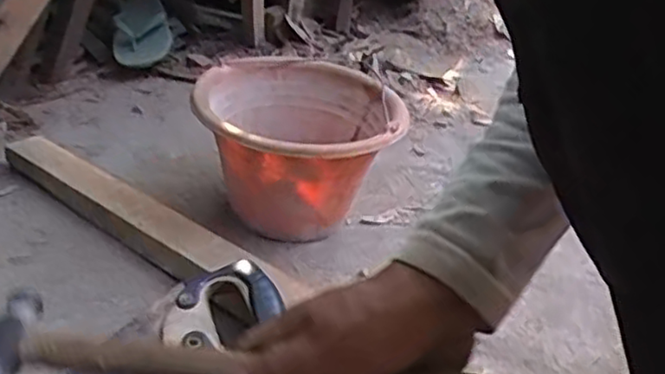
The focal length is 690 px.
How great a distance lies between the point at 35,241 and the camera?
816 mm

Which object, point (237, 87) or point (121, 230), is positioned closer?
point (121, 230)

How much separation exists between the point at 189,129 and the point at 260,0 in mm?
419

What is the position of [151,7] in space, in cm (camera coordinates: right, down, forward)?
(-36.3, -36.2, 139.6)

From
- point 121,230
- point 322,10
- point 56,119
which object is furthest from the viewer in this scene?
point 322,10

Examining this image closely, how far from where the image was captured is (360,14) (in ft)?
5.141

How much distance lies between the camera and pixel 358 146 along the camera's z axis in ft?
2.478

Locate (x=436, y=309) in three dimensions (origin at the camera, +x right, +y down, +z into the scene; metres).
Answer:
(0.054, 0.064, 0.361)

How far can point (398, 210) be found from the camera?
937 mm

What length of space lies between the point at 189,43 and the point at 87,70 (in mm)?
206

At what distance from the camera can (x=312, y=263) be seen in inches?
32.48

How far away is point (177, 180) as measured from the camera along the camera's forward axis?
37.88 inches

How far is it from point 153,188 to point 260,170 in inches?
9.03

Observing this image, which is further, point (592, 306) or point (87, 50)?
point (87, 50)

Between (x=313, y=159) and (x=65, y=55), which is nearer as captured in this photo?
(x=313, y=159)

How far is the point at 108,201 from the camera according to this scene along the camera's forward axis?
833 mm

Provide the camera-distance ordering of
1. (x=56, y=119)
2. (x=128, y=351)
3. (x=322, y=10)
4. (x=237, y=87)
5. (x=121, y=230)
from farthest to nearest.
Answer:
(x=322, y=10)
(x=56, y=119)
(x=237, y=87)
(x=121, y=230)
(x=128, y=351)

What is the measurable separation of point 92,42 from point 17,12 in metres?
0.439

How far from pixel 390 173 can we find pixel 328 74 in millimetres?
176

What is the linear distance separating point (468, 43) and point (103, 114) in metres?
0.790

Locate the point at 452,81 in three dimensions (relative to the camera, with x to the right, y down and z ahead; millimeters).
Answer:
(236, -207, 1367)

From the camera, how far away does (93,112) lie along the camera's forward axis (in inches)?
45.17

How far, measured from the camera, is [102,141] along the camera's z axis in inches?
42.00
